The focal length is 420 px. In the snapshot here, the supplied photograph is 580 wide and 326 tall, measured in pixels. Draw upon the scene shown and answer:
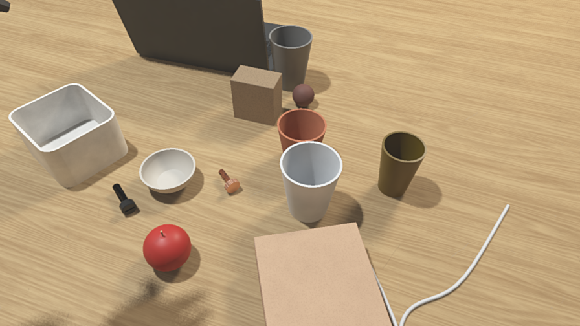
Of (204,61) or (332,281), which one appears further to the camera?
(204,61)

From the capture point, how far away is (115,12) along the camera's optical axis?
1.05 m

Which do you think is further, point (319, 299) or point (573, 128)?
point (573, 128)

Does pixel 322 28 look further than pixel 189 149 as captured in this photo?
Yes

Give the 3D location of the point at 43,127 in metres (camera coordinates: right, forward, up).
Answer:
(-0.425, 0.716, 0.061)

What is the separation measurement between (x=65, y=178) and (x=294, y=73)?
0.44 m

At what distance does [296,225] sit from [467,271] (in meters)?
0.25

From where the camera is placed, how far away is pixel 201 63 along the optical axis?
879mm

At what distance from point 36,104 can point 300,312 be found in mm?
548

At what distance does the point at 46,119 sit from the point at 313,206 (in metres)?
0.49

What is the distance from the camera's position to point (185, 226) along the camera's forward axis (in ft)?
2.03

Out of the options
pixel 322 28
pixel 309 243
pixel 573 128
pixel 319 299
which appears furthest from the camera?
pixel 322 28

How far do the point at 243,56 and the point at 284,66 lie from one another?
9.5cm

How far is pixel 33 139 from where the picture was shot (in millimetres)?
713

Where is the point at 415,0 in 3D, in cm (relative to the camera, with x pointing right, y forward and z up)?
(33.9, 111.9, 43.8)

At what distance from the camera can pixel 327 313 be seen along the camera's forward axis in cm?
47.7

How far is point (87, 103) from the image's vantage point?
0.74 metres

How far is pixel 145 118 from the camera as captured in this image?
779 millimetres

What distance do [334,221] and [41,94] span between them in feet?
2.08

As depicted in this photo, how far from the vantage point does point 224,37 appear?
31.38 inches

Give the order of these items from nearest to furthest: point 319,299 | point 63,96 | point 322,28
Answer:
point 319,299
point 63,96
point 322,28

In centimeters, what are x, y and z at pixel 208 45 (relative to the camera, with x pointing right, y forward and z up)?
(-16.3, 82.8, 23.4)

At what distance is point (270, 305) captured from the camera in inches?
19.00
